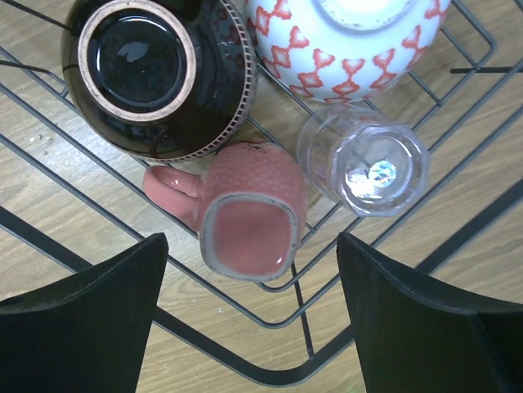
In the picture, is the dark bowl at (156, 74) further left or further right than the pink mug?
Answer: Left.
The red-patterned white bowl at (351, 42) remains still. In the picture, must the pink mug travel down or up to get to it?
Answer: Up.
Which sideways direction is toward the red-patterned white bowl at (351, 42) for the gripper, left or right?
Answer: Right.
In the frame, which way do you look from the dark bowl at (156, 74) to find the pink mug: down or up?
Answer: Down.
